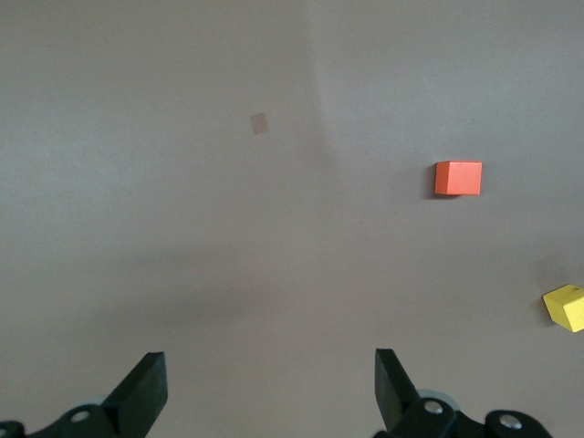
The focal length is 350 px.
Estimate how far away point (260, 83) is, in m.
0.54
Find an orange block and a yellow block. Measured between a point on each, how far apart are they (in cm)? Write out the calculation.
Orange block: pixel (457, 177), depth: about 51.2 cm
Yellow block: pixel (564, 301), depth: about 55.0 cm
Difference across the image: about 26.6 cm
Depth difference = 55.0 - 51.2 = 3.8 cm
Straight-line distance = sqrt(difference across the image^2 + depth difference^2) = sqrt(26.6^2 + 3.8^2) = 26.9 cm
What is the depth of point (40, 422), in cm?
61.3
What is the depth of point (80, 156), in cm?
55.3
